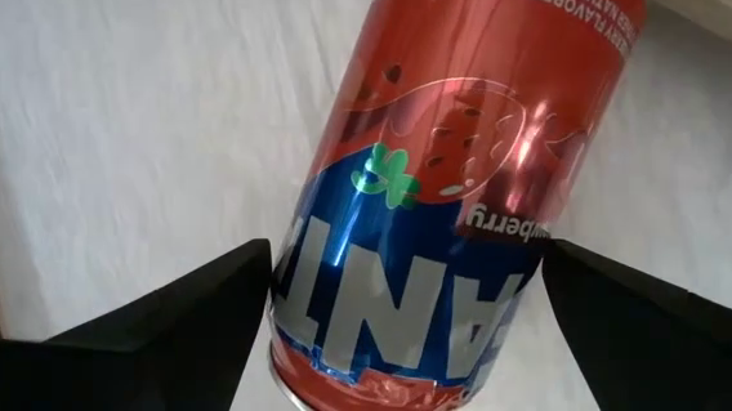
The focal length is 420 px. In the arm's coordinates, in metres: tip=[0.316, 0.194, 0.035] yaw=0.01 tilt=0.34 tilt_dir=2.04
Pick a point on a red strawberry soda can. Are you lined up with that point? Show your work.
Red strawberry soda can: pixel (465, 168)
Where the gripper would land: (403, 255)
Error right in the image ≈ 0.013 m
Error up in the image ≈ 0.023 m
Image right, in the arm's axes = (cos(yaw), sin(yaw)) = (cos(0.01), sin(0.01)) = (1.000, 0.010)
Image up, in the arm's axes = (-sin(yaw), cos(yaw)) = (-0.010, 1.000)
Move = error right * image right + error up * image up = 0.013 * (1.000, 0.010) + 0.023 * (-0.010, 1.000) = (0.013, 0.023) m
Target = tip + move = (0.316, 0.194) + (0.013, 0.023) = (0.329, 0.217) m
Length of the move = sqrt(0.013^2 + 0.023^2) = 0.026 m
Lined up (within 0.02 m)? 0.026 >= 0.02, so no
